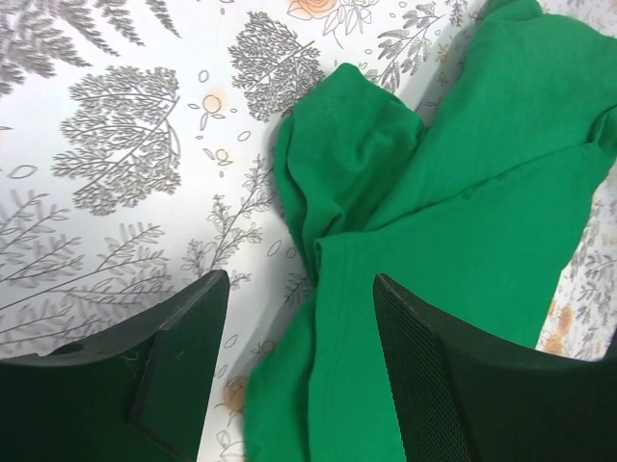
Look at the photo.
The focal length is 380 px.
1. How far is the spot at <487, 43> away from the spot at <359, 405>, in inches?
10.1 inches
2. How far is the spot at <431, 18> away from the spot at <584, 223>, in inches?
10.7 inches
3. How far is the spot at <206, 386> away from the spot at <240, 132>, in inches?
5.1 inches
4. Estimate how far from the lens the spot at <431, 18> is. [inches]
10.5 inches
